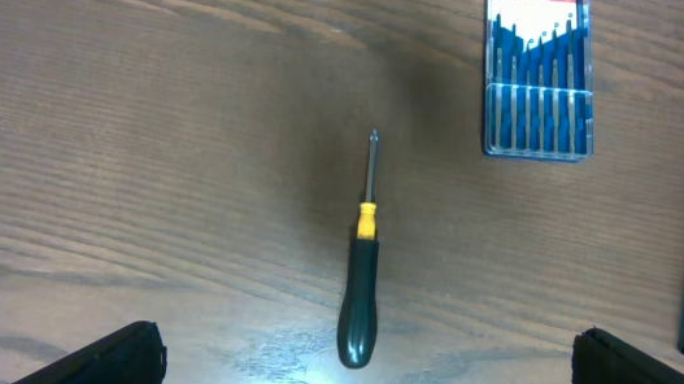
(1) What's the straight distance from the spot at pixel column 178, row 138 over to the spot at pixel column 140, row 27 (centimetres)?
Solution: A string stretched from the spot at pixel column 178, row 138 to the spot at pixel column 140, row 27 would measure 8.7 centimetres.
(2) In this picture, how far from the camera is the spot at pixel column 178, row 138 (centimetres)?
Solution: From the viewpoint of this photo, the spot at pixel column 178, row 138 is 29.1 centimetres away.
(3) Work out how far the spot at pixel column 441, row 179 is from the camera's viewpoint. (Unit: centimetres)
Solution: The spot at pixel column 441, row 179 appears at a camera distance of 27.9 centimetres.
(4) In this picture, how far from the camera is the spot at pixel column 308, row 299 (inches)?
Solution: In camera coordinates, the spot at pixel column 308, row 299 has a depth of 10.6 inches.
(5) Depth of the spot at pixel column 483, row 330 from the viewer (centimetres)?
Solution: The spot at pixel column 483, row 330 lies at roughly 26.0 centimetres from the camera.
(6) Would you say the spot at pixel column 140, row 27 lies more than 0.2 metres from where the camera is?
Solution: Yes.
